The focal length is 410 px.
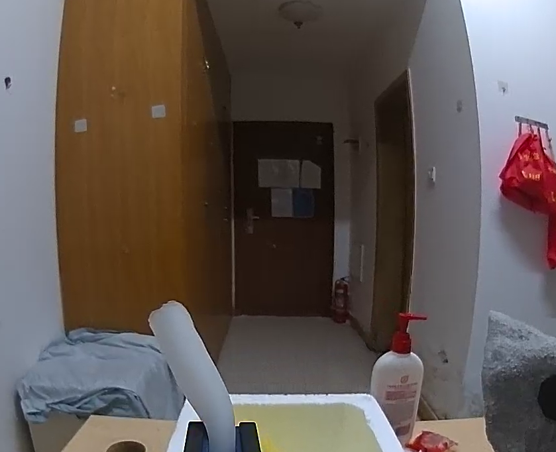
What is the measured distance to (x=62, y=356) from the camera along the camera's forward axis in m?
1.437

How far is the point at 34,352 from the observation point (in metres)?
1.391

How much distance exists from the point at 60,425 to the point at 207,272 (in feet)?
4.371

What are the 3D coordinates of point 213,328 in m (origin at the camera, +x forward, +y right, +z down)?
(2.627, -0.430, 0.677)

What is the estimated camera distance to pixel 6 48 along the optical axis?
4.034 feet

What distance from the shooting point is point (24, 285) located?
138.0 cm

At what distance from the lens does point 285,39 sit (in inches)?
128.83

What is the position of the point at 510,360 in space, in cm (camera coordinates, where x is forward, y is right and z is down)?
(14.8, 10.1, 5.0)

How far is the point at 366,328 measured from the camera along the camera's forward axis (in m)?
3.414

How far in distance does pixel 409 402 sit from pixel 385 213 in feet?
8.778

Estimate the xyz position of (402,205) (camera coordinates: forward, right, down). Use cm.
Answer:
(297.0, 92.7, -18.7)

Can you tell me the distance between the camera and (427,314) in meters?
2.184

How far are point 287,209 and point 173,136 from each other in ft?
8.727

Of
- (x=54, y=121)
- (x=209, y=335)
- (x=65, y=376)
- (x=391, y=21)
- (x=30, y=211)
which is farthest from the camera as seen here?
(x=391, y=21)

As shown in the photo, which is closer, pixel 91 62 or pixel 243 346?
pixel 91 62

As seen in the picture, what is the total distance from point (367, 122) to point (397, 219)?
1022 millimetres

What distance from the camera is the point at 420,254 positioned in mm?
2361

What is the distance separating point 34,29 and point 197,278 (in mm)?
1494

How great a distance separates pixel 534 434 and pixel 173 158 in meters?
1.703

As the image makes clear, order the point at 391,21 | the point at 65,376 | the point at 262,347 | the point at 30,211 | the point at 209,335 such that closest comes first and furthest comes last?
the point at 65,376
the point at 30,211
the point at 209,335
the point at 391,21
the point at 262,347

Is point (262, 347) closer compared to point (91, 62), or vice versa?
point (91, 62)

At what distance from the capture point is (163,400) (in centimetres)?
144.2
